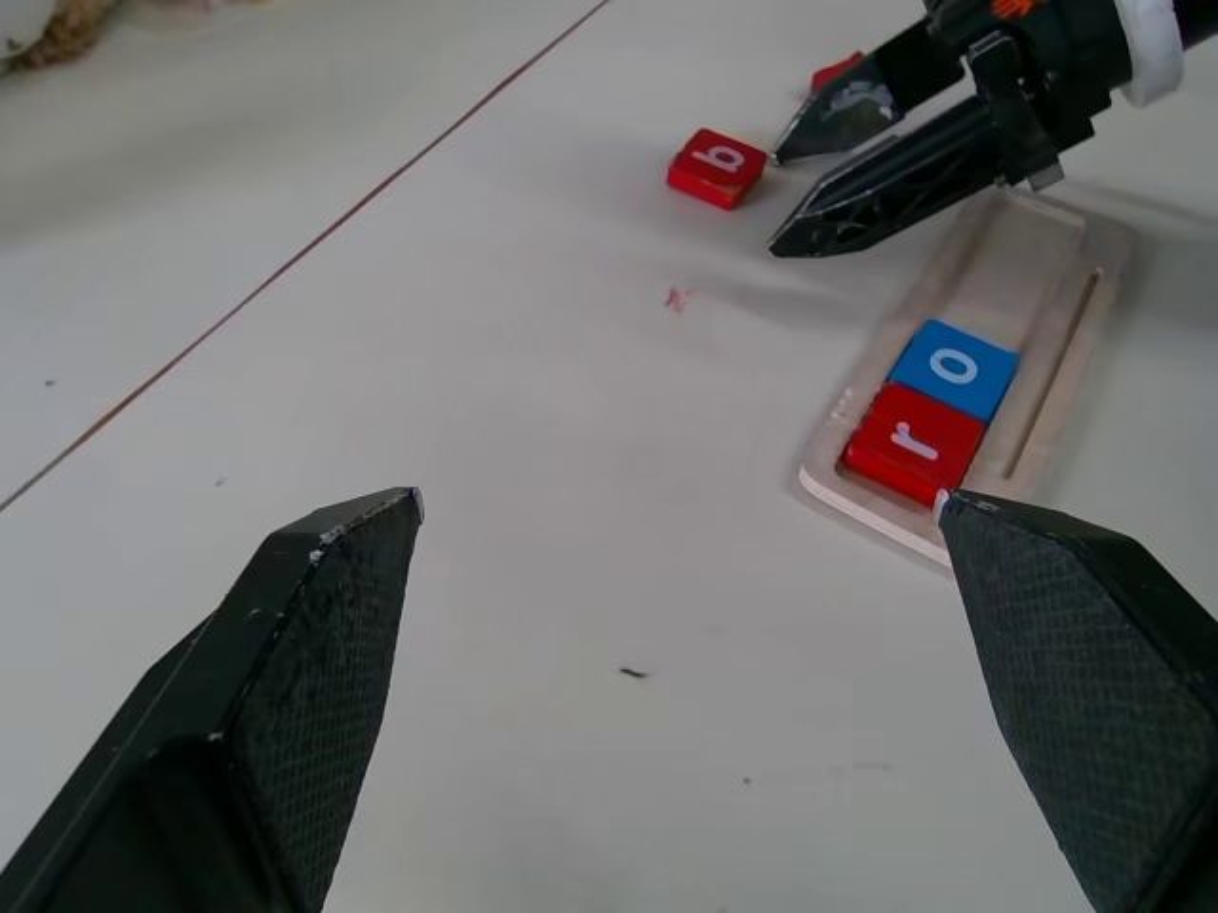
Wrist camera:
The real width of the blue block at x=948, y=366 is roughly 1.3 inches.
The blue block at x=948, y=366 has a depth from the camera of 9.2 inches.
